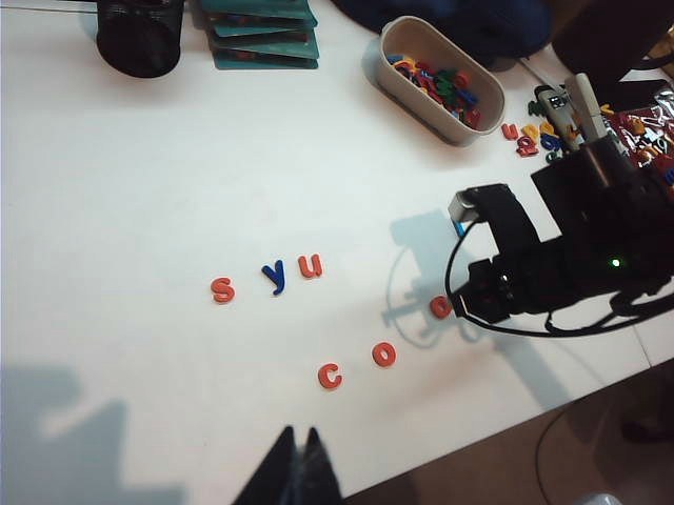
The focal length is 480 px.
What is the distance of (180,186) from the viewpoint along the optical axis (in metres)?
0.487

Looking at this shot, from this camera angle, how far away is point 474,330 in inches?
21.84

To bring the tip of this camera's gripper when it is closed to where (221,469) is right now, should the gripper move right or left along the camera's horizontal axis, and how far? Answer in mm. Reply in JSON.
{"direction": "left", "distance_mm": 97}

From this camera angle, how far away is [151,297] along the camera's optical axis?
1.442ft

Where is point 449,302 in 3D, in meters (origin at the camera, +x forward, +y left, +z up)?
(0.554, -0.119, -0.056)

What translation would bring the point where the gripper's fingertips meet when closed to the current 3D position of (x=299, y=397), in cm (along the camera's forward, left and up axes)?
(36.1, 3.5, -9.9)

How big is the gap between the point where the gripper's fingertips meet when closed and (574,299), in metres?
0.348

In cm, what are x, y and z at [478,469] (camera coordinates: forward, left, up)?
(124.0, -34.2, -55.8)

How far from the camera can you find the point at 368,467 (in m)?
0.454

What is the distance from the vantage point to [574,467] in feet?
4.405

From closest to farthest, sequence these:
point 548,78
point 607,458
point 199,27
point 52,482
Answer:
point 52,482 < point 199,27 < point 548,78 < point 607,458

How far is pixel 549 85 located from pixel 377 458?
633 millimetres

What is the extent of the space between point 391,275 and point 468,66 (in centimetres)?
32.3

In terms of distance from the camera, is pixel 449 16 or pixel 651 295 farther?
pixel 449 16

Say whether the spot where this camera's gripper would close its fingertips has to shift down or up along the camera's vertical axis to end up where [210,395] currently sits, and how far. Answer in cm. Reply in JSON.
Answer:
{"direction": "down", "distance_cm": 8.8}

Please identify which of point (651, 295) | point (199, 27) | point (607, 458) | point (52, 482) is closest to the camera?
point (651, 295)

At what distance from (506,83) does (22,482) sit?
75.5cm

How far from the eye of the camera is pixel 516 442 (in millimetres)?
1306

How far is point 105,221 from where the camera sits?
0.449m

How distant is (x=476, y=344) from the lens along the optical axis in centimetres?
54.9

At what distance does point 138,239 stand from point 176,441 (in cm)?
18.6

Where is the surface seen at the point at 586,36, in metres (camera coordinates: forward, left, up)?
(0.772, -0.386, 0.351)

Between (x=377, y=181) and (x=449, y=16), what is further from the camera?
(x=449, y=16)

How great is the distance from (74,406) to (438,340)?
1.164 feet

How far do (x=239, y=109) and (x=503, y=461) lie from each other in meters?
1.154

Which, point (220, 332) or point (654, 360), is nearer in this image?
point (220, 332)

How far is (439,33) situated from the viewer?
64.1cm
